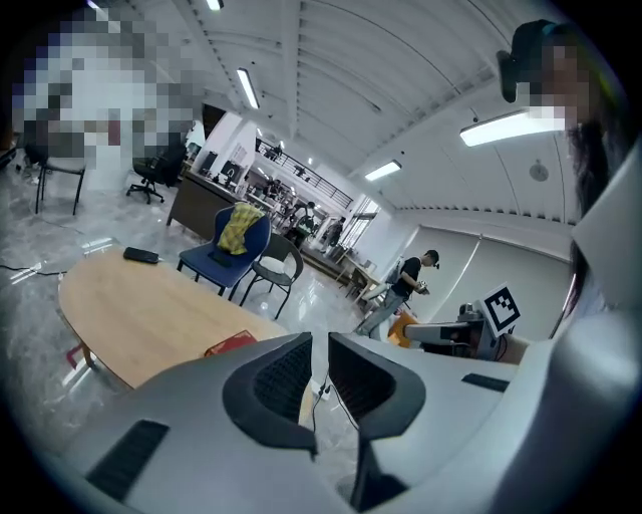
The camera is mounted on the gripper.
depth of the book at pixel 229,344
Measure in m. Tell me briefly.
0.40 m from the camera.

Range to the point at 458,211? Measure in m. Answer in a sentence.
The depth is 2.32 m.

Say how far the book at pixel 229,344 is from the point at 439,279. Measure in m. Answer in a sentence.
It comes to 3.18 m.

